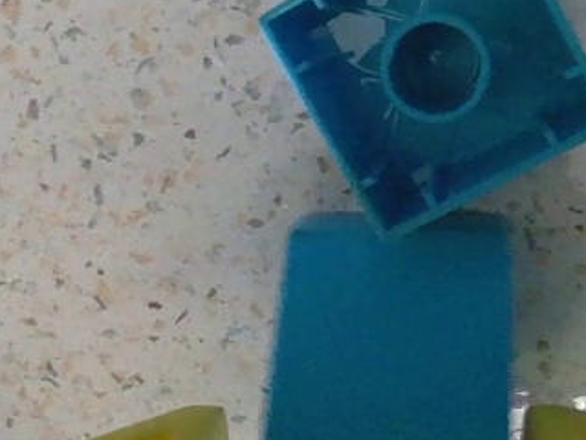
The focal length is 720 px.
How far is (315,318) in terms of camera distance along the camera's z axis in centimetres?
9.1

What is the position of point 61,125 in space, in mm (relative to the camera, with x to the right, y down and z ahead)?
(-38, -16, 121)

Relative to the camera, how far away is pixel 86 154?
12.1 cm

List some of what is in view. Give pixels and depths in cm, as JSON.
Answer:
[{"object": "long blue brick", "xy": [387, 387], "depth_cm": 8.6}]

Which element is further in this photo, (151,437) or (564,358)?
(564,358)

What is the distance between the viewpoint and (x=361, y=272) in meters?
0.09

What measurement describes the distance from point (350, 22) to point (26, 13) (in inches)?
2.10

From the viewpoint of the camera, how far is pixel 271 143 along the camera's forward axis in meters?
0.11

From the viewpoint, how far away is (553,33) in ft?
0.28

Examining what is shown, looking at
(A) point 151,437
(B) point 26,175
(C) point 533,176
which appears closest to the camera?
(A) point 151,437

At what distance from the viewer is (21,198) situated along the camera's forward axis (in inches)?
4.97

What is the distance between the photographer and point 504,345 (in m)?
0.09

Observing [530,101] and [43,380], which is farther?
[43,380]

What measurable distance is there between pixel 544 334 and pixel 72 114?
0.274 ft

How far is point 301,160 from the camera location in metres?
0.11

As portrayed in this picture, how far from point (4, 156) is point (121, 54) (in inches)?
1.10

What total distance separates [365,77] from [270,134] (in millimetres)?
20

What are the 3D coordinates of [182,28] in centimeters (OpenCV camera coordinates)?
(-1.7, -3.0, 11.2)
